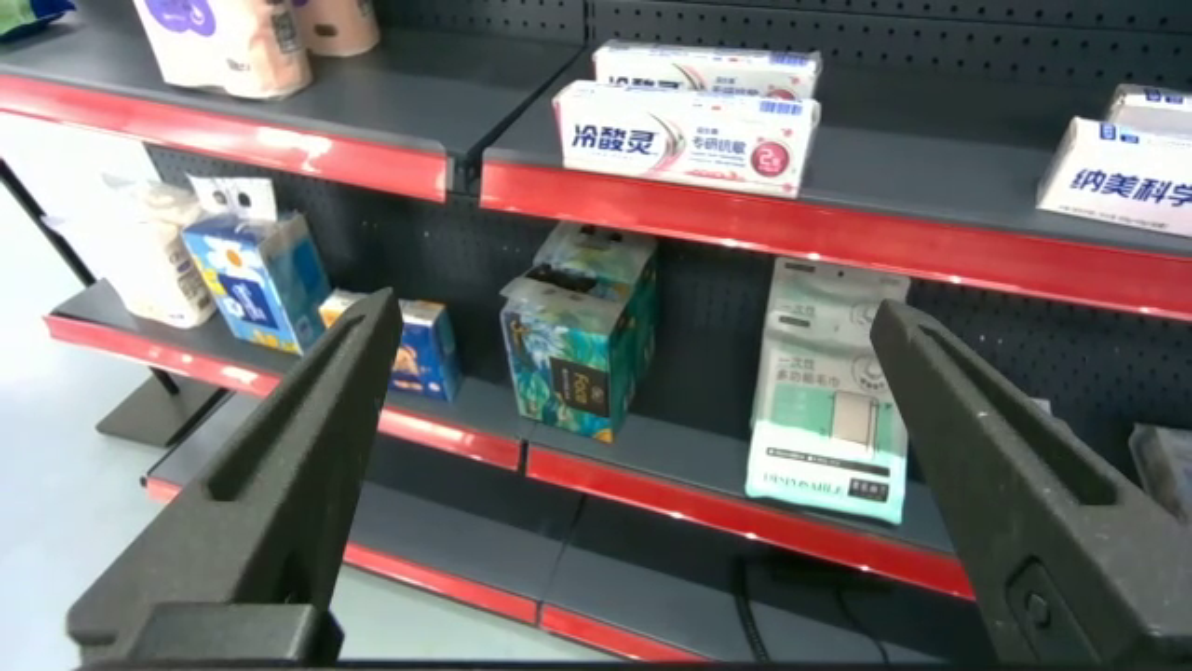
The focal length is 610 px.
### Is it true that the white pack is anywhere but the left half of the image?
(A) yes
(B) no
(A) yes

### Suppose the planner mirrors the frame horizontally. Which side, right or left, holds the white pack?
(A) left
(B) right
(A) left

